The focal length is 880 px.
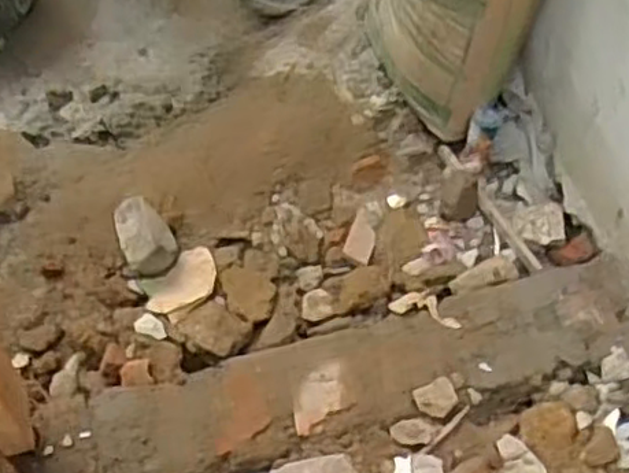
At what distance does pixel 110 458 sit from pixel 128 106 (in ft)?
2.966

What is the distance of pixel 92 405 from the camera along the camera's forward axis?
141.9 centimetres

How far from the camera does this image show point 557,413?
1418mm

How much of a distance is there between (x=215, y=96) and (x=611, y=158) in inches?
34.50

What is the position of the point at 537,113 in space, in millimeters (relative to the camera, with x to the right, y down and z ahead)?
(423, -233, 1691)

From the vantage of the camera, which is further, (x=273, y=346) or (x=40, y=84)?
(x=40, y=84)

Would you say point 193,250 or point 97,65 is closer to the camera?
point 193,250

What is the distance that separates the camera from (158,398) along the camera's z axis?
1417mm

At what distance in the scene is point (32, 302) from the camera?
5.284 ft

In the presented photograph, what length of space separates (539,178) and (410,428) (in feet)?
1.873

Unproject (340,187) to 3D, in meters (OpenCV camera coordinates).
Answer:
(0.050, -0.095, 1.713)

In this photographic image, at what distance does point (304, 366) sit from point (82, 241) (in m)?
0.522

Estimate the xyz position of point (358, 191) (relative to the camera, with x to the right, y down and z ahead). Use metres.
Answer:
(0.084, -0.087, 1.710)

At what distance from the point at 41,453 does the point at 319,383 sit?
0.452 m

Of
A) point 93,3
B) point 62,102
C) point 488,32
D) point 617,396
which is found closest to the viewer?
point 617,396

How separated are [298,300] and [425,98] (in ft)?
1.541

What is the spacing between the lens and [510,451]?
54.55 inches

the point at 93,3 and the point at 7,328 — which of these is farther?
the point at 93,3

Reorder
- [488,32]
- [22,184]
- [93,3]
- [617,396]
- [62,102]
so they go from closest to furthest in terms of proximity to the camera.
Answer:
[617,396]
[488,32]
[22,184]
[62,102]
[93,3]

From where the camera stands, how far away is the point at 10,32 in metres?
2.163

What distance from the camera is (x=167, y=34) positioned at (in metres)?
2.248

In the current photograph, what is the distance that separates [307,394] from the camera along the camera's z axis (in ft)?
4.653

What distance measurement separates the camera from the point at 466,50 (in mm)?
1598
